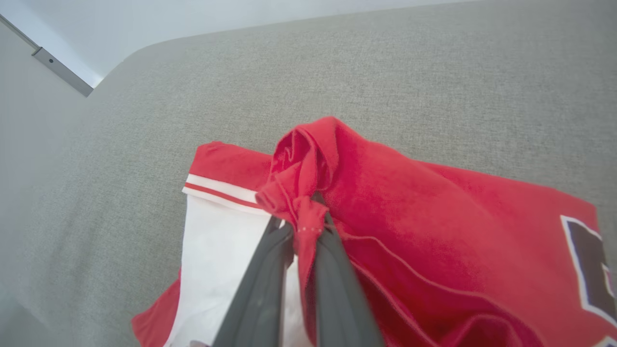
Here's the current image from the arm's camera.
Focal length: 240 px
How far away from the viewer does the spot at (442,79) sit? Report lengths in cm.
19.8 cm.
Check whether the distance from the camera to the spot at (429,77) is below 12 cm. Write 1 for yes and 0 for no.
0
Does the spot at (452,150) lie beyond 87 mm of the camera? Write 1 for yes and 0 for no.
1
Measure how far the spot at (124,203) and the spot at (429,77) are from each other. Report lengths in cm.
31.2 cm.
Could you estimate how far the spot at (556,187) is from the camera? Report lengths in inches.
5.4 in.
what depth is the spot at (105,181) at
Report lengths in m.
0.260 m.
